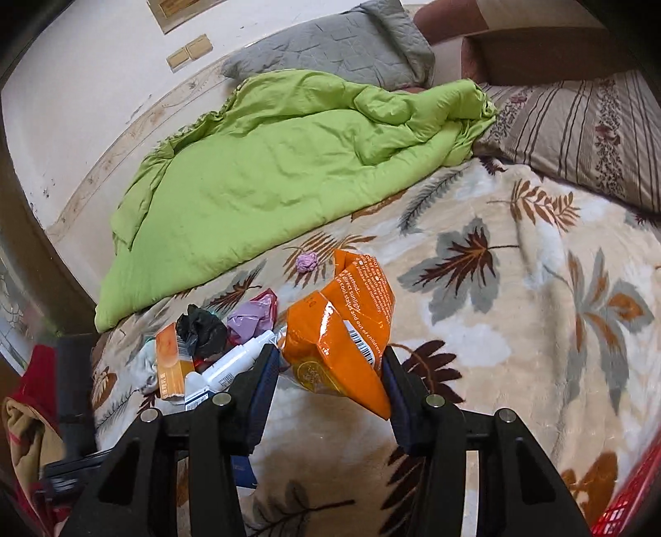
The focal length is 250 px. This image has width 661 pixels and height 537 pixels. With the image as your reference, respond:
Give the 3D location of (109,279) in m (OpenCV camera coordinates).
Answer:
(-0.648, -0.018, 0.553)

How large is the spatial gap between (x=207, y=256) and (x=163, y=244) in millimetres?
147

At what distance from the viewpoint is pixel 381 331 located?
11.0cm

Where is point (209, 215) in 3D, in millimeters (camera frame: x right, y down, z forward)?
(-266, -160, 521)

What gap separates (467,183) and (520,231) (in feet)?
0.58

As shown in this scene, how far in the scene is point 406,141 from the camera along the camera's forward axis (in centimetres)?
44.4

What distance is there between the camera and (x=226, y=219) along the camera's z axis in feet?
1.70

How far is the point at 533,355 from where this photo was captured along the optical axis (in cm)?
13.8

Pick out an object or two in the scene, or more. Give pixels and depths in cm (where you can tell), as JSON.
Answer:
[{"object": "orange snack bag", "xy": [341, 331], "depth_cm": 9.4}, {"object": "bed blanket", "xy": [537, 314], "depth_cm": 15.9}, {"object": "red mesh basket", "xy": [632, 504]}]

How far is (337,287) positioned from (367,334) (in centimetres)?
2.4

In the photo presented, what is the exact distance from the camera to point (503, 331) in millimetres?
168

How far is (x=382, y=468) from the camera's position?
133mm

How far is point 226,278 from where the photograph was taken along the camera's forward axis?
0.49m

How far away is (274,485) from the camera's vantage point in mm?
147

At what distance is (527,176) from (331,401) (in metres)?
0.43

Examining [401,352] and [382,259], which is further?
[382,259]

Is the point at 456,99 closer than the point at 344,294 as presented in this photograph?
No

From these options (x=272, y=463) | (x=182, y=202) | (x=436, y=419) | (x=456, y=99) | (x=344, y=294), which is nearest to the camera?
(x=436, y=419)
